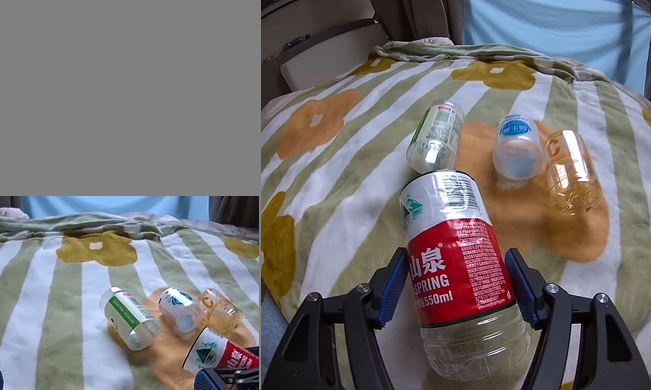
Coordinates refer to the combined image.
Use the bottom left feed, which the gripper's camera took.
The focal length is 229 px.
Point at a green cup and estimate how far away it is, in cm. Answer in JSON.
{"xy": [129, 318], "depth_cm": 34.8}
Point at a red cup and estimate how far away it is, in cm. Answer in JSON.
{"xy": [221, 354], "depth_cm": 24.0}
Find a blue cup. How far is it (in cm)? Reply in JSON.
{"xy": [180, 308], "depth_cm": 38.2}
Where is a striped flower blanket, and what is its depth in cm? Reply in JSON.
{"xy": [33, 336], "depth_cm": 37.8}
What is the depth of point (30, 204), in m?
1.163
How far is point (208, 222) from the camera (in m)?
1.031
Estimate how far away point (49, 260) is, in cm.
61.4
